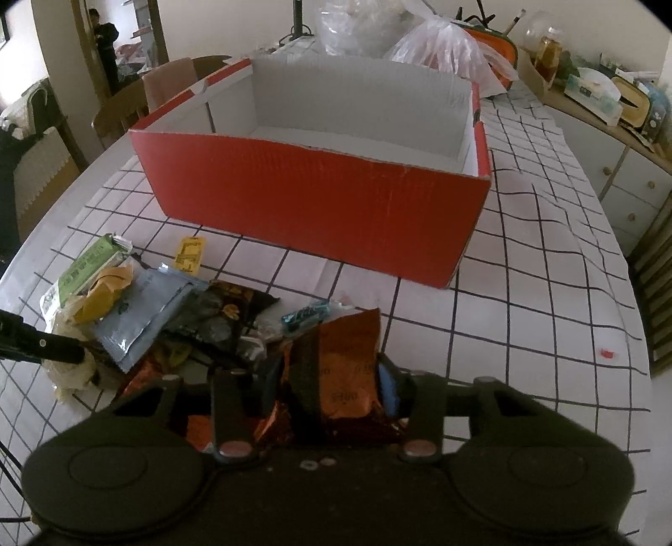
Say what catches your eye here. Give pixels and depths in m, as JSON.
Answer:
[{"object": "wooden chair", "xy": [122, 114], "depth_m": 0.581}, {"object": "small yellow sachet", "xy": [189, 254], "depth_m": 0.243}, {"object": "black-gridded white tablecloth", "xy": [546, 269], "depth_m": 0.244}, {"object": "open-topped red box", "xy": [319, 202], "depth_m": 0.198}, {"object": "copper-orange foil packet", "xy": [340, 361], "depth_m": 0.121}]

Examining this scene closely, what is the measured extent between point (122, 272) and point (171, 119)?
15.2 centimetres

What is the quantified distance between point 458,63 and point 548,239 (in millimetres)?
326

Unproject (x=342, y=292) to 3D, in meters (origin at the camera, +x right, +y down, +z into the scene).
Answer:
(0.009, 0.005, 0.235)

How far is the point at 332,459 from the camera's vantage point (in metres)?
0.054

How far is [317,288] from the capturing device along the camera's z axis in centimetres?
23.7

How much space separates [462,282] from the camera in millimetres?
238

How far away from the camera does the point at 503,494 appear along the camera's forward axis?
39 millimetres

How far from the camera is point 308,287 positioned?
0.237m

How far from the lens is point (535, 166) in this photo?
0.347 m

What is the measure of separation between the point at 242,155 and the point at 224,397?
158 millimetres

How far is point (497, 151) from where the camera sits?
361 millimetres

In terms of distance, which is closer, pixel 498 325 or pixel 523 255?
pixel 498 325

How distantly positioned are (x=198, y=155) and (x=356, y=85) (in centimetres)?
21.8

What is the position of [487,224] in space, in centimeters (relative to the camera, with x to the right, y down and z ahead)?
(15.4, -6.0, 27.6)

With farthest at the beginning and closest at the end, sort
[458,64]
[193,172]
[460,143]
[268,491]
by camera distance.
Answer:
1. [458,64]
2. [460,143]
3. [193,172]
4. [268,491]

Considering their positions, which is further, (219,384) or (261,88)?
(261,88)

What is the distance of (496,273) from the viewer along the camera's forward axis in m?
0.243
